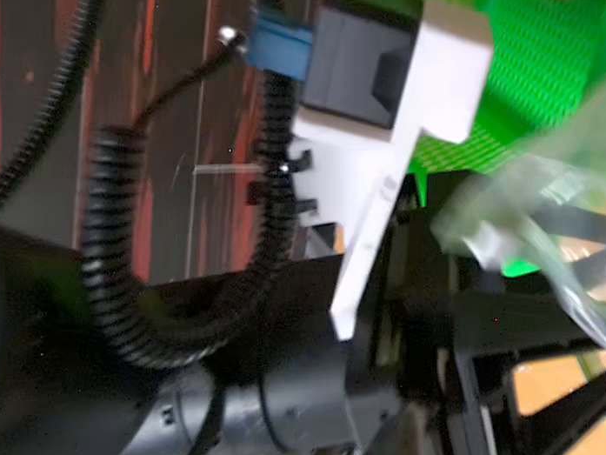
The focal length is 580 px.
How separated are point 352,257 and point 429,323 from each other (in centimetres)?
3.2

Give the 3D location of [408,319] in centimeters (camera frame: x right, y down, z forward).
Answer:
(3.2, 2.6, 18.5)

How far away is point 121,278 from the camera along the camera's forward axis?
17.2cm

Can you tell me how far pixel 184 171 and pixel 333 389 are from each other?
25.12 inches

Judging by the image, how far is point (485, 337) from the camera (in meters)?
0.175

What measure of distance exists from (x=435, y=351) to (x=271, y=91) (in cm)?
8.6

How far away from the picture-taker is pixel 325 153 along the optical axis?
0.558 feet

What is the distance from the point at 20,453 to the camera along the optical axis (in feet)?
0.559

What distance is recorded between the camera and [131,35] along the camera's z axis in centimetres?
73.0

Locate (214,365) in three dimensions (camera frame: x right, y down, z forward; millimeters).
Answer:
(-23, 37, 209)

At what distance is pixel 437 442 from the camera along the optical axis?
0.616 ft

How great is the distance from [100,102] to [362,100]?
644 mm

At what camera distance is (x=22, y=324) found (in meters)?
0.162

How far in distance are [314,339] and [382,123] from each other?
7.1cm

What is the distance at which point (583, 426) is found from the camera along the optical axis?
0.643 feet

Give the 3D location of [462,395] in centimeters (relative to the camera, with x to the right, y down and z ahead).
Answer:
(4.8, 4.8, 18.3)

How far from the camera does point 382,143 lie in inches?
6.19
